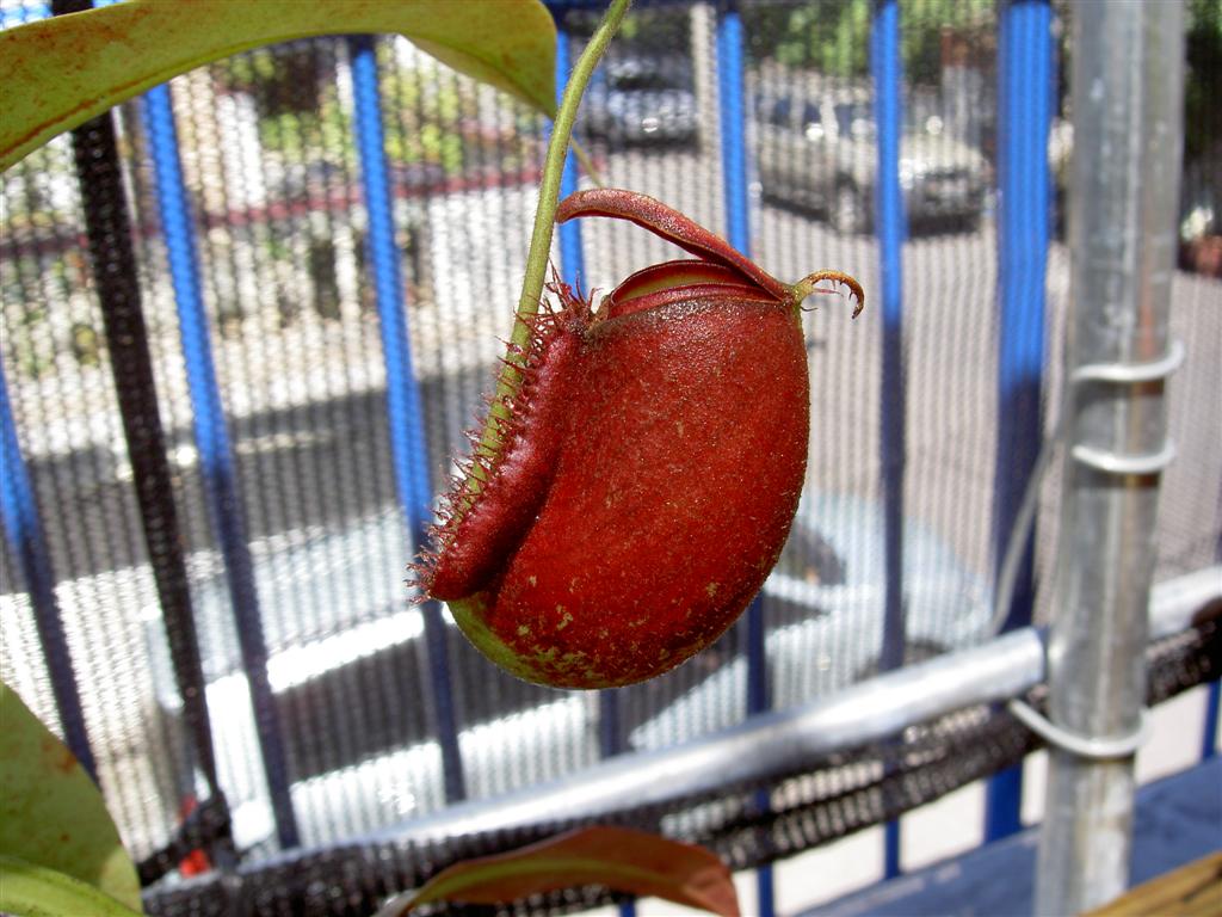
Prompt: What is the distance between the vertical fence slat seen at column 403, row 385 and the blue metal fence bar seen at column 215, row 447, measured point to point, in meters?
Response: I get 0.11 meters.

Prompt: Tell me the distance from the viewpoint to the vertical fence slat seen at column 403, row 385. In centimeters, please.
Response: Somewhere near 91 centimeters.

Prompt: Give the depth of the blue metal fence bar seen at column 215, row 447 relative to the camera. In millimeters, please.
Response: The camera is 862 millimeters from the blue metal fence bar seen at column 215, row 447.

